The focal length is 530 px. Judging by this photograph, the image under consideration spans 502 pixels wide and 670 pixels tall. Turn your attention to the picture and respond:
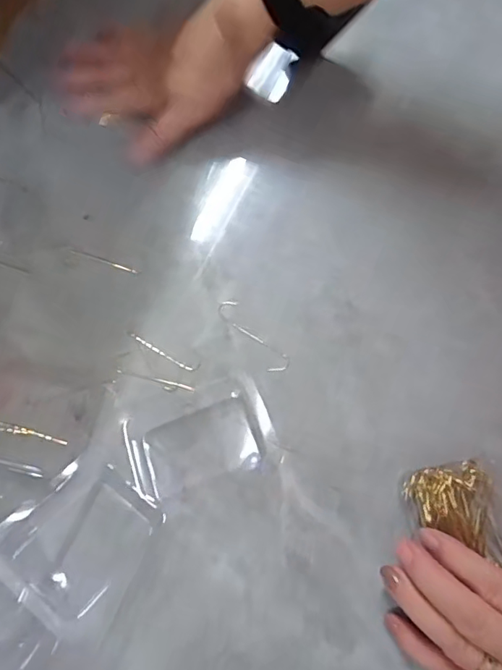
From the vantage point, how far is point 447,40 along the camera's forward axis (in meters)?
0.435

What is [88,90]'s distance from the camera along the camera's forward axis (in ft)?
1.365

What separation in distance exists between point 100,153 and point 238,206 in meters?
0.113

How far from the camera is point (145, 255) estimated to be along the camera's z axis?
0.385 m

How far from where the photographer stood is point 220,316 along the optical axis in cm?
36.8

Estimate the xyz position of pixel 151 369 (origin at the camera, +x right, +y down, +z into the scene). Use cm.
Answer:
(-6.8, 2.3, 36.1)

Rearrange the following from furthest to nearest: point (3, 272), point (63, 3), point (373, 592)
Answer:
point (63, 3) > point (3, 272) > point (373, 592)

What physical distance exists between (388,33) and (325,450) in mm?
341

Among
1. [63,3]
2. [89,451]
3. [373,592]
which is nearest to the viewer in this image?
[373,592]

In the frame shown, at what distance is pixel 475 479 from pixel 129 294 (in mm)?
256

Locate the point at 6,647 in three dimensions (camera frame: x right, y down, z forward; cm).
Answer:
(-14.6, 18.6, 31.7)

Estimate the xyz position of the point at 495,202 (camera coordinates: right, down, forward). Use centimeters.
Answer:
(17.6, -9.5, 38.1)

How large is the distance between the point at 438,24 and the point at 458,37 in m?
0.020

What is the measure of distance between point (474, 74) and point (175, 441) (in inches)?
14.36

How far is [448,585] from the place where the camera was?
27.6 cm

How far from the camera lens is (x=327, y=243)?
38.3 centimetres

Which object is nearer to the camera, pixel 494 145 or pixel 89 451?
pixel 89 451

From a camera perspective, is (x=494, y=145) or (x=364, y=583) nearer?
(x=364, y=583)

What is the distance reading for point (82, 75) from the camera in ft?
1.379

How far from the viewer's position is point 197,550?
0.327 metres

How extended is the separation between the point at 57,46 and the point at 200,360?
0.292m

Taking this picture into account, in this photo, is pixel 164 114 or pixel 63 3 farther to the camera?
pixel 63 3

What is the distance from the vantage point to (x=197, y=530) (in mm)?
330
